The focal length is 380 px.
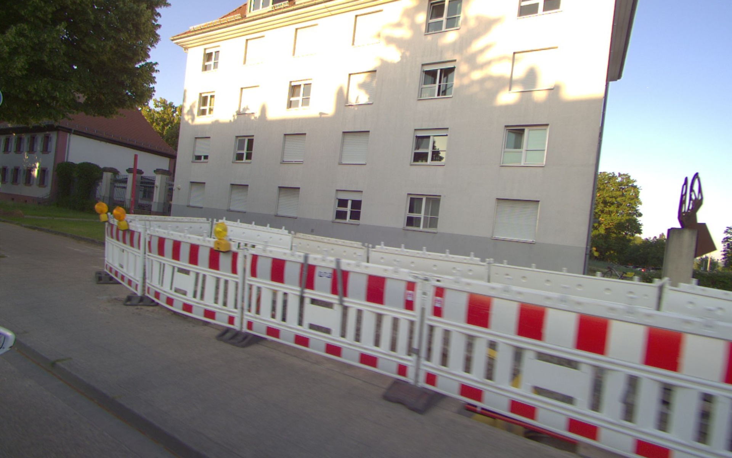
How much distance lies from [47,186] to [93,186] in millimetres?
7620

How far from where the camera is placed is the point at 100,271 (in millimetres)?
7582

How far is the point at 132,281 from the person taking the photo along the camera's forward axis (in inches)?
224

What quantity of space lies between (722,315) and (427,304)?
3779 millimetres

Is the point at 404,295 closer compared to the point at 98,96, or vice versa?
the point at 404,295

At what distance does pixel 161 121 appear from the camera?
183 ft

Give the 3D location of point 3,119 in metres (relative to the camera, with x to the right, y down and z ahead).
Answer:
(-10.00, -3.16, 10.33)

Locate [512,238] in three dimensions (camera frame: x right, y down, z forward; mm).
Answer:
(5418, -16, 14120)

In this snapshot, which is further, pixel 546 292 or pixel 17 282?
pixel 17 282

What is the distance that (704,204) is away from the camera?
39.3 ft

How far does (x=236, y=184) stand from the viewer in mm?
21562

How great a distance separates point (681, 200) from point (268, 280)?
16.6 m

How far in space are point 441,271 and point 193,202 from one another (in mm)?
21344

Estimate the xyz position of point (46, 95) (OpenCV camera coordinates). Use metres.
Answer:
(-7.52, -3.23, 8.81)

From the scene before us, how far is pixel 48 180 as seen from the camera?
33689mm

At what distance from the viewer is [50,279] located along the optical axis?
637cm

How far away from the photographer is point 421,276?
652 cm

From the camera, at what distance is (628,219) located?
59.4 m

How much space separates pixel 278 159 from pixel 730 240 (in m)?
36.0

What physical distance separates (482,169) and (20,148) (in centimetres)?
4476

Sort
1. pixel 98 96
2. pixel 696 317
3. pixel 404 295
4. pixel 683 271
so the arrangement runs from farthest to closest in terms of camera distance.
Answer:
1. pixel 683 271
2. pixel 98 96
3. pixel 696 317
4. pixel 404 295

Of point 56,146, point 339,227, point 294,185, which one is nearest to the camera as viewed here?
point 339,227

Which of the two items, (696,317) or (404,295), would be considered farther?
(696,317)
